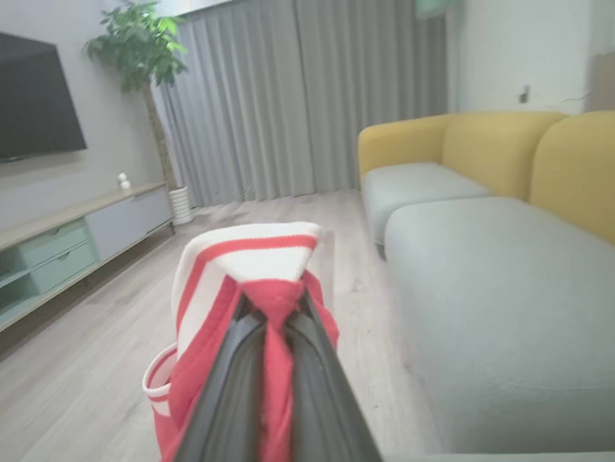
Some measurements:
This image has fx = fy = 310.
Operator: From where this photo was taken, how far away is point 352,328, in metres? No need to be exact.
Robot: Around 1.26 m
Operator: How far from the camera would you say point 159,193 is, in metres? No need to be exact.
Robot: Around 2.65 m
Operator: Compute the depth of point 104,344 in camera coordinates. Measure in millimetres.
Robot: Around 1318 mm
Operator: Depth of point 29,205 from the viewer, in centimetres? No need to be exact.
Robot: Around 181 cm
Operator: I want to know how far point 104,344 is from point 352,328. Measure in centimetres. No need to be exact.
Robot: Around 112 cm
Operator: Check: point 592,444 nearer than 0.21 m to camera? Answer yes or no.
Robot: No
